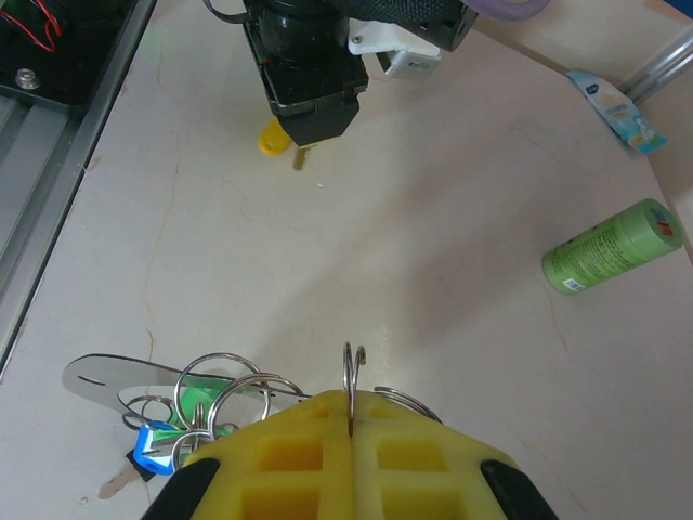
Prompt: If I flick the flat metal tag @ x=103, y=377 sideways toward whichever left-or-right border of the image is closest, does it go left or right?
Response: left

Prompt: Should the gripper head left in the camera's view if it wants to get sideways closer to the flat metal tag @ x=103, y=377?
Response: yes

